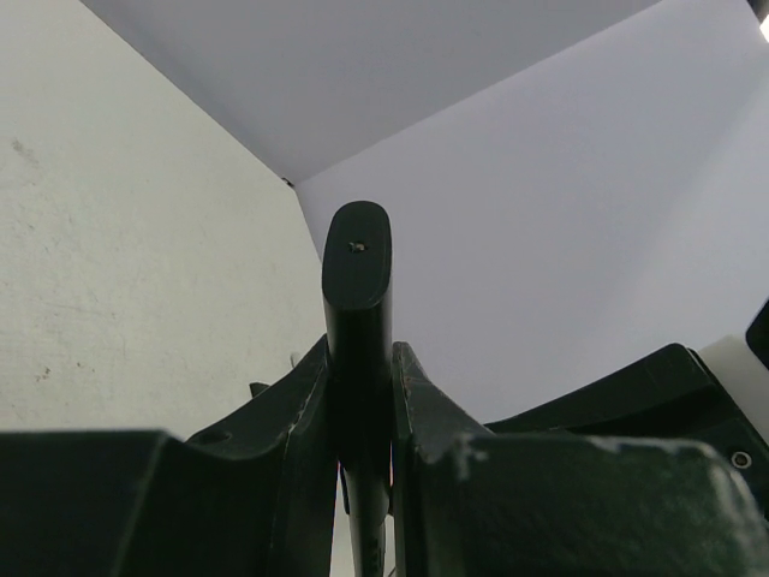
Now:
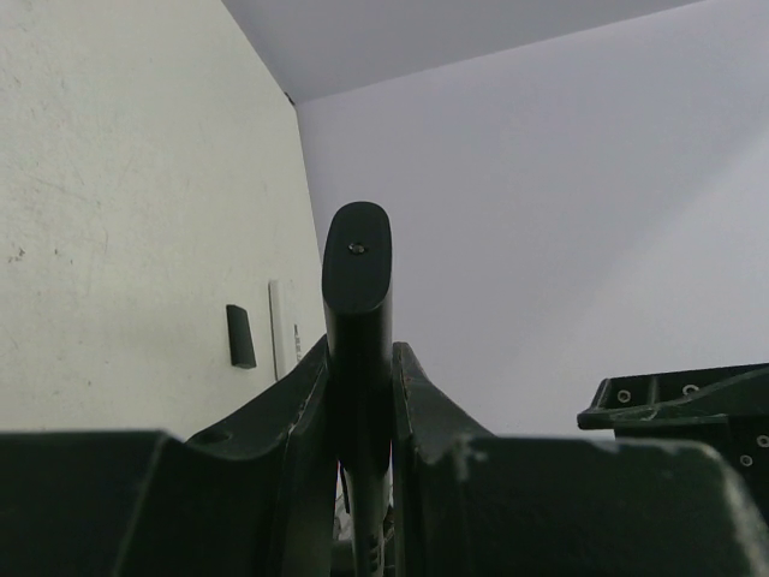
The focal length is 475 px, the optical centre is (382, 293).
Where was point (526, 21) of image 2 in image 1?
[488, 62]
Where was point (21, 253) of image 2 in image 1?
[47, 371]
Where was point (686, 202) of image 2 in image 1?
[688, 191]
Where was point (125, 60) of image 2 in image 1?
[124, 186]
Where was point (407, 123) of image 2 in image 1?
[400, 179]
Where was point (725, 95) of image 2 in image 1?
[698, 83]
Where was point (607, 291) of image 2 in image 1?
[630, 295]
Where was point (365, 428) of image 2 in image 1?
on the gripper
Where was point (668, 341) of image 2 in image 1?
[708, 333]
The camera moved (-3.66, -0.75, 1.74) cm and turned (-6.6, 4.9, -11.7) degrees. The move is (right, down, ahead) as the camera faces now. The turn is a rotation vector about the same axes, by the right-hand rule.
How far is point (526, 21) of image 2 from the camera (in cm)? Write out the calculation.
Same point in image 1: (488, 62)
Lens distortion: small
With the camera's turn undone = (488, 62) rotated by (6.6, -4.9, 11.7) degrees = (503, 20)
Disparity in x = 503 - 526 = -23 px
Pixels from centre = 503 - 382 = 121 px
Depth = (focal length * move right - pixels from centre * move ahead) / disparity = (475 * (-3.66) - 121 * 1.74) / (-23) = (-1738.5 - 210.54) / (-23) = -1949.04 / (-23) = 84.7 cm
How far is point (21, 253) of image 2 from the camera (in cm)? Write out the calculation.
Same point in image 1: (47, 371)
Lens distortion: small
With the camera's turn undone = (47, 371) rotated by (6.6, -4.9, 11.7) degrees = (-20, 241)
Disparity in x = -20 - 21 = -41 px
Pixels from centre = -20 - 382 = -402 px
Depth = (focal length * move right - pixels from centre * move ahead) / disparity = (475 * (-3.66) - (-402) * 1.74) / (-41) = (-1738.5 - (-699.48)) / (-41) = -1039.02 / (-41) = 25.3 cm
